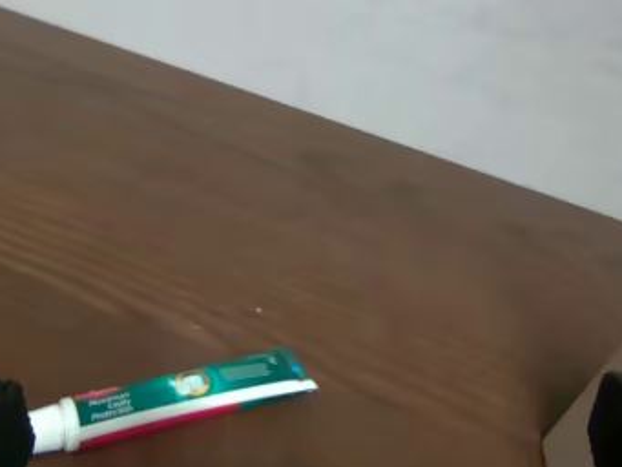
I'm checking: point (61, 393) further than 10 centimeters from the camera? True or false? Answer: True.
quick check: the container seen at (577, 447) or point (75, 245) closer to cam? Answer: The container seen at (577, 447).
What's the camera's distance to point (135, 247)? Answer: 37.0 centimeters.
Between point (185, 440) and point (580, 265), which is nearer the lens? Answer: Point (185, 440).
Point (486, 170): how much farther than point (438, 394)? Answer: 26.7 centimeters.
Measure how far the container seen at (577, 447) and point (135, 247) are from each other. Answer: 31.8 centimeters.
